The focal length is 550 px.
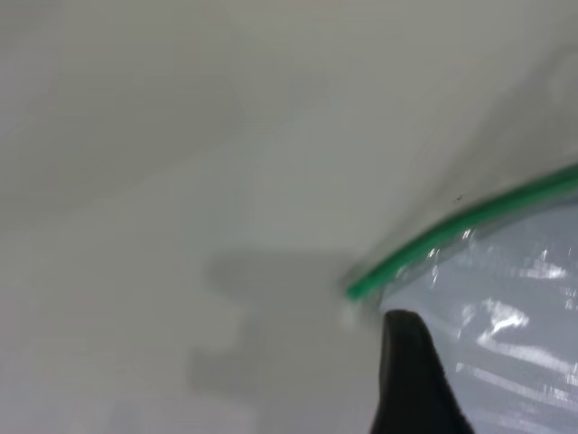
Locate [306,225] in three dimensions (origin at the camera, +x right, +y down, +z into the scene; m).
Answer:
(0.006, 0.001, 0.307)

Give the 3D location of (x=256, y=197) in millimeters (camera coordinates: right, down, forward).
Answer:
(-21, -15, 309)

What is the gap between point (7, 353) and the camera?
311 millimetres

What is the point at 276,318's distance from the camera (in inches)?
11.97

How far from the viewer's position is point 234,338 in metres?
0.304

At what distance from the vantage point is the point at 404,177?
1.001 ft

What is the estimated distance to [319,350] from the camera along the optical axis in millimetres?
302

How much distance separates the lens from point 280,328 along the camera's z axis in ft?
0.996

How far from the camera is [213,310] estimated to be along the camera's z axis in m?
0.306

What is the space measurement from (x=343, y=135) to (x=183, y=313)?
133mm

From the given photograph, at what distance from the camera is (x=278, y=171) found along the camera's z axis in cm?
30.9

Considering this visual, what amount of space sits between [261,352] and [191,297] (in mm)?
49

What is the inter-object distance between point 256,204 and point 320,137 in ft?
0.170

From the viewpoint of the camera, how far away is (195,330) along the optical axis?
306 mm

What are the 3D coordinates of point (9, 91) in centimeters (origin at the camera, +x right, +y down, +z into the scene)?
(-16.4, -7.6, 32.1)
